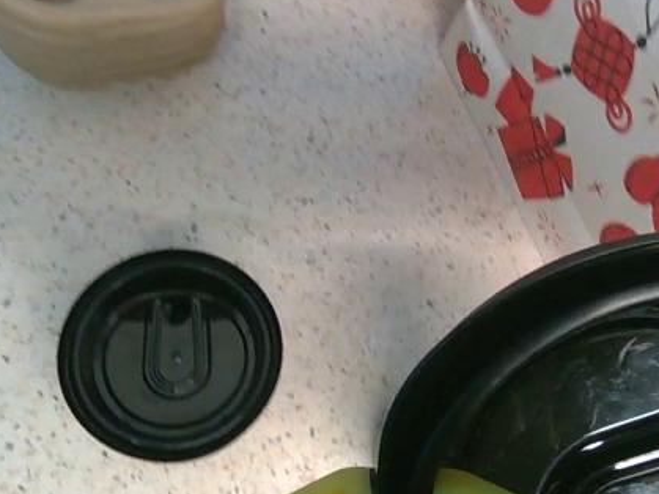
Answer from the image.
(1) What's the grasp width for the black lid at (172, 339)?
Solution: 8.8 cm
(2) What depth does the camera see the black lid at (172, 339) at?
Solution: 27.1 cm
